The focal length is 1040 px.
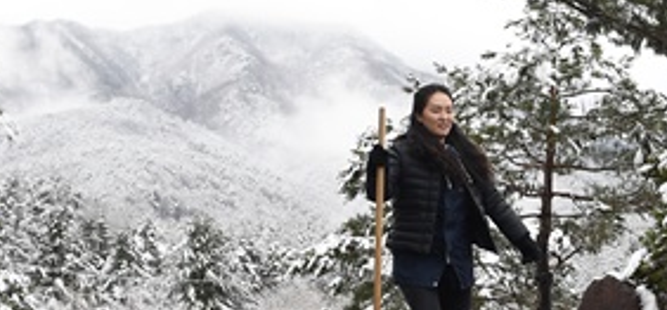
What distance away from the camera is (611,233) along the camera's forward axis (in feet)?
61.4

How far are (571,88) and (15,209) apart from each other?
149ft

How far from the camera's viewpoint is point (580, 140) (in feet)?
60.6

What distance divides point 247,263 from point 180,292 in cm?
1451

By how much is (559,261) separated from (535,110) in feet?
9.88

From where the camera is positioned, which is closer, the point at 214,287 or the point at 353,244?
the point at 353,244

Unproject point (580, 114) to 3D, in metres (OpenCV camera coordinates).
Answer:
(4.34, -0.71, 18.28)

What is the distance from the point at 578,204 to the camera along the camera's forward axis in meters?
19.3

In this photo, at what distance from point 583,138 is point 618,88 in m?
1.06

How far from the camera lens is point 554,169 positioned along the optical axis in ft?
61.5

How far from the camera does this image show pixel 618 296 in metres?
12.6

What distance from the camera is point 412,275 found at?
557 cm

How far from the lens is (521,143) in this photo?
18569 mm

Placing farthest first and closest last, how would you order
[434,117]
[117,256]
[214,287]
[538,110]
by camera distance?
[117,256]
[214,287]
[538,110]
[434,117]

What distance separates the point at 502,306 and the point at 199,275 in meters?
32.4

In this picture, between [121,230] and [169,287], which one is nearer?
[169,287]

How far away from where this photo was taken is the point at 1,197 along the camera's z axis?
56.3 m

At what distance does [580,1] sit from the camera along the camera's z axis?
17846 millimetres

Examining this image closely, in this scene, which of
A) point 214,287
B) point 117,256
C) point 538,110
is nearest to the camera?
point 538,110

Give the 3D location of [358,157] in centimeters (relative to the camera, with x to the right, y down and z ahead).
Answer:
(47, 4, 1972)

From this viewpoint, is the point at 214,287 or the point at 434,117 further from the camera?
the point at 214,287

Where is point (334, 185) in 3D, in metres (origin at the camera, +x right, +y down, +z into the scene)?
(0.02, 0.60, 20.68)

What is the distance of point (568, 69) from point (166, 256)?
192 ft
